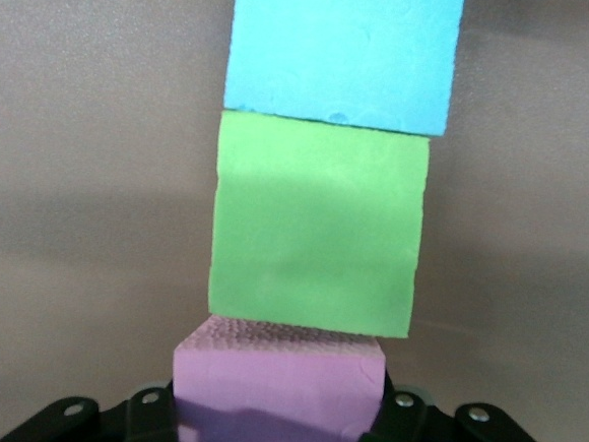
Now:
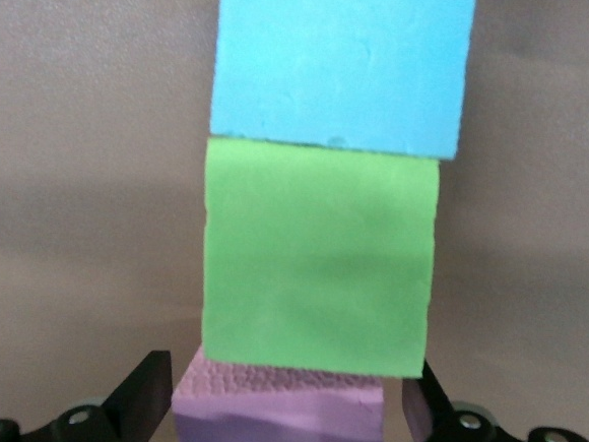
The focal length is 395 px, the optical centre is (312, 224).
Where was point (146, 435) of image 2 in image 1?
on the gripper
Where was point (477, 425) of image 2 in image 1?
on the gripper
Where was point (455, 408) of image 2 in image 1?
on the gripper
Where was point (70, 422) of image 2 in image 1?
on the gripper
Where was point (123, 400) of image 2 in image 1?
on the gripper
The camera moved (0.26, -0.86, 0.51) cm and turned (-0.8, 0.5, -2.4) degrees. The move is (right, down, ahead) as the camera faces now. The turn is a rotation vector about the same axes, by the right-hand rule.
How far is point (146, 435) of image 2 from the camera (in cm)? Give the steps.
Match in image 1: it moves with the camera, so can't triangulate
Depth ~ 12.7 cm
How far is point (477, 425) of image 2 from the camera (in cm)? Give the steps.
Match in image 1: it moves with the camera, so can't triangulate
Depth ~ 10.2 cm
